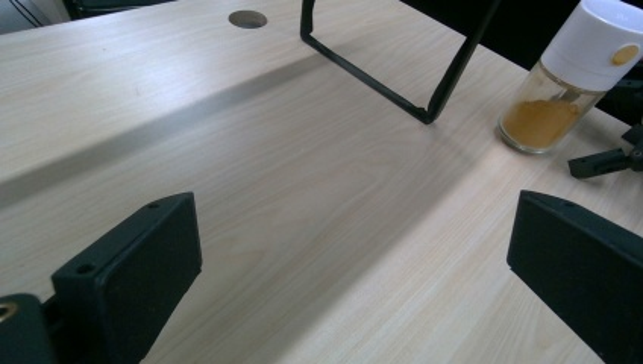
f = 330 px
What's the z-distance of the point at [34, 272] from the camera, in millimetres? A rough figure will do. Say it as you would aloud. one hundred eighty-seven millimetres
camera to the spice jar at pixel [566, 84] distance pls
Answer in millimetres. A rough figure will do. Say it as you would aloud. two hundred sixty-five millimetres
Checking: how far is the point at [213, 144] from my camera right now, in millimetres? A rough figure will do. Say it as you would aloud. two hundred sixty-seven millimetres
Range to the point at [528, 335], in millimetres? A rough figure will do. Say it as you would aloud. two hundred ten millimetres
